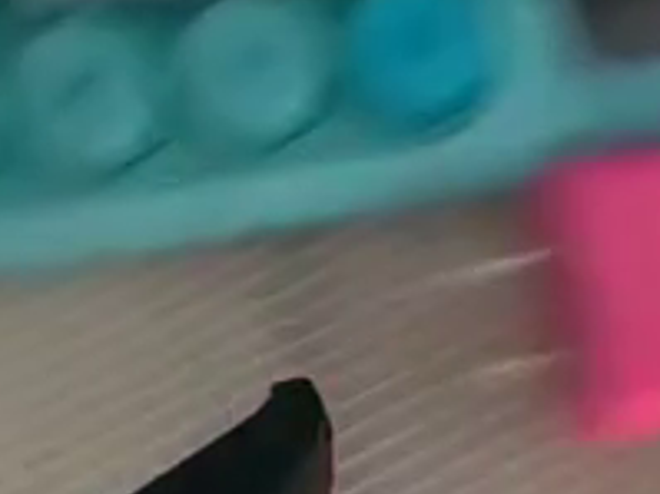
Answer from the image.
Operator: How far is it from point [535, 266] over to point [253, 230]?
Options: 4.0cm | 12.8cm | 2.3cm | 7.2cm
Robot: 4.0cm
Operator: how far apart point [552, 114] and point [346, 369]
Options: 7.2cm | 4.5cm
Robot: 4.5cm
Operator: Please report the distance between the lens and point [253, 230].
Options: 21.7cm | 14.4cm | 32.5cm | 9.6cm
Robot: 14.4cm
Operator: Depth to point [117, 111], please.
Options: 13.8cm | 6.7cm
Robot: 13.8cm
